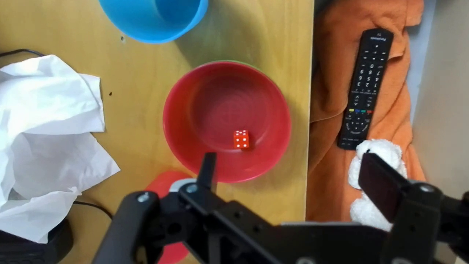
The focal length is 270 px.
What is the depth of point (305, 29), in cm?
26.5
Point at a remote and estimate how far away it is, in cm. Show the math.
Position in the image: (366, 88)
Edge pixels: (349, 150), (379, 28)
Size in pixels = sqrt((379 - 349)^2 + (150 - 28)^2) = 126 px
True size: about 21.3 cm
Distance = focal length * true size / size in pixels = 270 * 21.3 / 126 = 45.6 cm
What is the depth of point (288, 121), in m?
0.245
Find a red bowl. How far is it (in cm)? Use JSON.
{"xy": [256, 165], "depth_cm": 27.6}
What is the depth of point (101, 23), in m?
0.273
